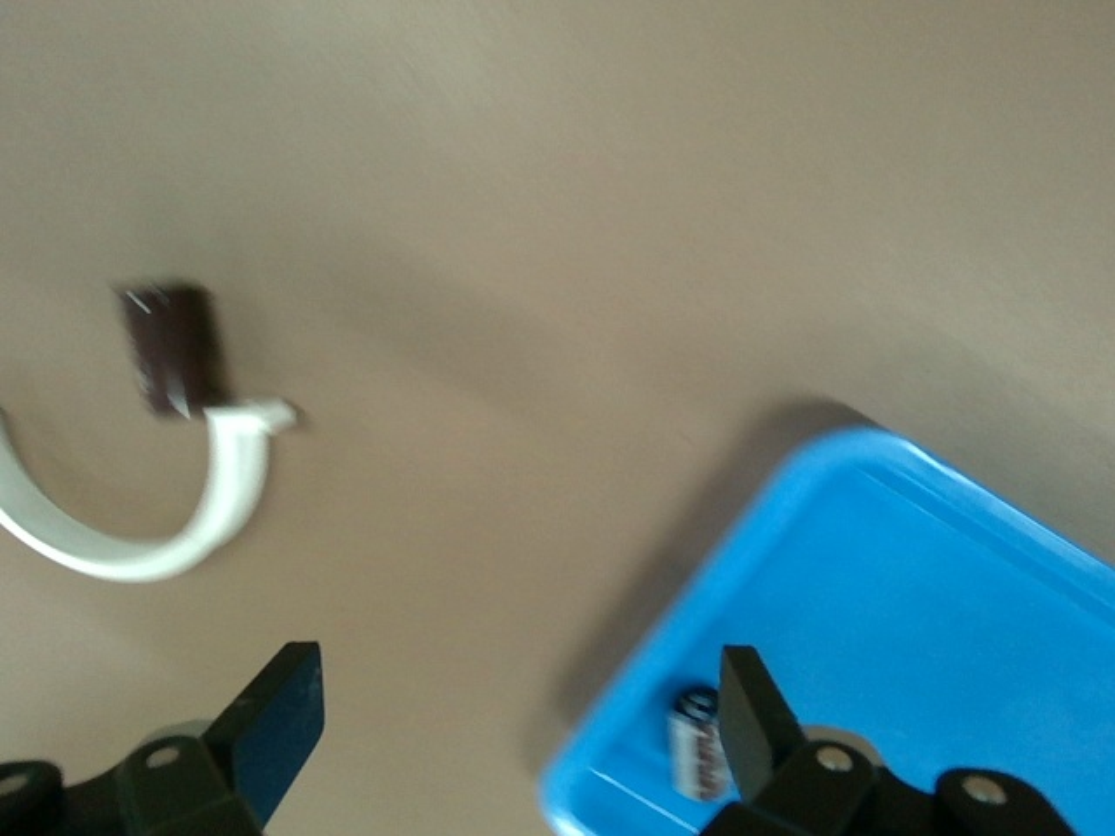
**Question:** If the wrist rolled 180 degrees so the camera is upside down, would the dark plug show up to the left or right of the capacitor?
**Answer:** right

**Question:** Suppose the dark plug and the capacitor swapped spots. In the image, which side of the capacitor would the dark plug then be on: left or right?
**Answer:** right

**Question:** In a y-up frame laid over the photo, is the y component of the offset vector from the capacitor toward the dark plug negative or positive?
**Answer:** positive

